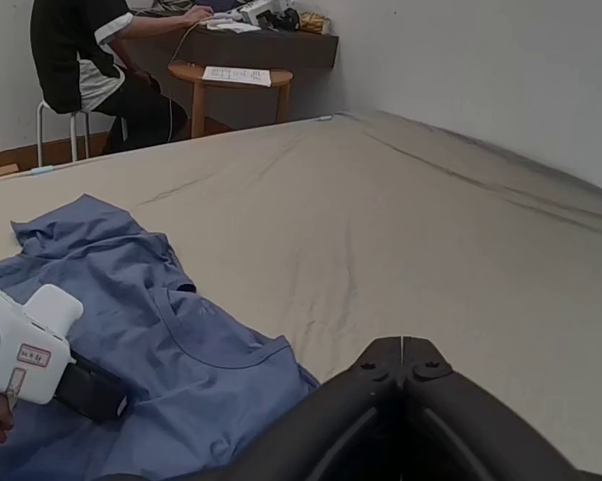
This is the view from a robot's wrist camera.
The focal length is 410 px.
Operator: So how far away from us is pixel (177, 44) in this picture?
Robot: 135.1cm
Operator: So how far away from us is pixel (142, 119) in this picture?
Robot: 149.1cm
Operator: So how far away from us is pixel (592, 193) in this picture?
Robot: 100.5cm
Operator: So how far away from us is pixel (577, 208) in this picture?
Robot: 92.0cm
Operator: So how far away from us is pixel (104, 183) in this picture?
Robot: 80.4cm
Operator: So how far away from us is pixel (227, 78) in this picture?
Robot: 119.6cm
